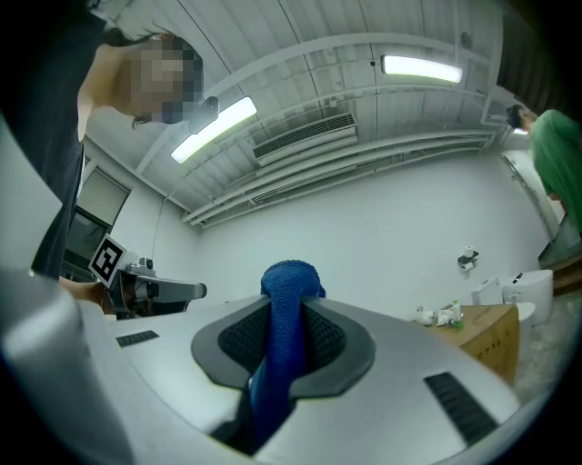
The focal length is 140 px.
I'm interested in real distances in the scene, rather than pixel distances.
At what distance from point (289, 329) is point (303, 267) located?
0.151ft

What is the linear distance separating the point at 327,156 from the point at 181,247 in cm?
291.9

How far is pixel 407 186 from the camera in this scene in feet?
4.91

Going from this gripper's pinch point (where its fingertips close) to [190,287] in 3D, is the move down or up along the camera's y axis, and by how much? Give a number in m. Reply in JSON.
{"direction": "down", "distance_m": 0.035}

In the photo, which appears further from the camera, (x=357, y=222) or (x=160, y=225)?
(x=160, y=225)

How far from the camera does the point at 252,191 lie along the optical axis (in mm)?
2015

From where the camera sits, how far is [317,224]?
1791 millimetres

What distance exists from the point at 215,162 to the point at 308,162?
4.505 feet

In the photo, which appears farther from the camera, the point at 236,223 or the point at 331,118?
the point at 236,223

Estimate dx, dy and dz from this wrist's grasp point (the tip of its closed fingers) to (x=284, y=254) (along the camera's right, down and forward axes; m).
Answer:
(-0.053, 0.285, 1.678)

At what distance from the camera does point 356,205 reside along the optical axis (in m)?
1.70

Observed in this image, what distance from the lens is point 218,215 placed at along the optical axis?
104.67 inches

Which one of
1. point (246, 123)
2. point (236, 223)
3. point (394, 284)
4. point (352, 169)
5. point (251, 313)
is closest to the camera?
point (251, 313)

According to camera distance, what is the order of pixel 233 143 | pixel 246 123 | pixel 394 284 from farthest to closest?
1. pixel 233 143
2. pixel 246 123
3. pixel 394 284

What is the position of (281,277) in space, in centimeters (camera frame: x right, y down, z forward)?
(-0.5, 3.6, 9.8)

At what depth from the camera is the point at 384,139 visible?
131.9cm

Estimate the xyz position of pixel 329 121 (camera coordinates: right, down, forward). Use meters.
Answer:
(0.468, -1.236, 1.295)

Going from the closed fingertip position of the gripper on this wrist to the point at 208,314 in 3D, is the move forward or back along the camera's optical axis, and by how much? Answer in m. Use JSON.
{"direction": "back", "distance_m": 0.045}

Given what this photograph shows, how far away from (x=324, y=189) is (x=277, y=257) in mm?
1216

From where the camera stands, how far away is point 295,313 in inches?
3.25

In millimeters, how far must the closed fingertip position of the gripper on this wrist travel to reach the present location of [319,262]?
1546

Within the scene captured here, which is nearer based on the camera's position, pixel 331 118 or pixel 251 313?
pixel 251 313

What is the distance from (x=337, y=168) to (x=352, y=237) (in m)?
0.92

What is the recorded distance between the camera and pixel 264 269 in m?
1.80

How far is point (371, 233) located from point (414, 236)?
51.4 centimetres

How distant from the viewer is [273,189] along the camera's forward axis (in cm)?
193.6

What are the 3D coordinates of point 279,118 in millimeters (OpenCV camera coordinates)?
(-109, -1343, 1394)
